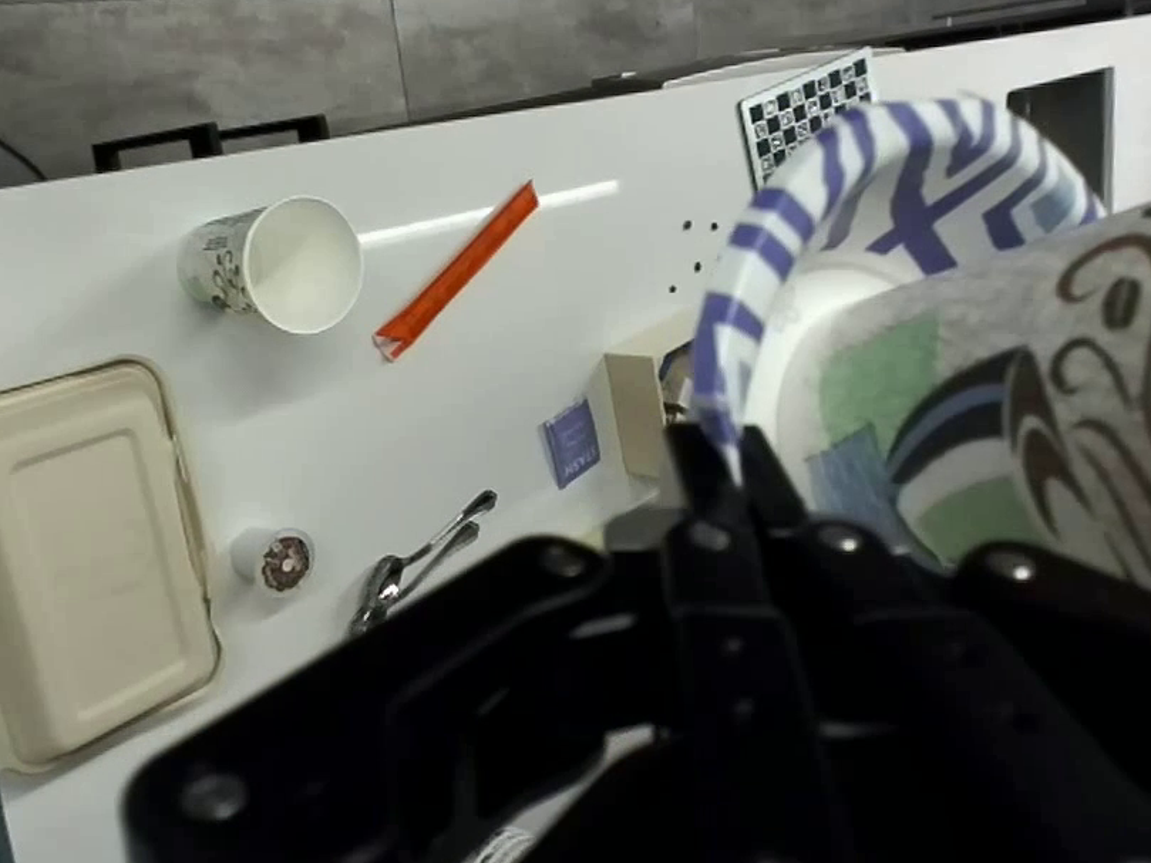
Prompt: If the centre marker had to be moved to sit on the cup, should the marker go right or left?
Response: Left.

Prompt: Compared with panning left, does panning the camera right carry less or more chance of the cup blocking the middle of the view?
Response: Less.

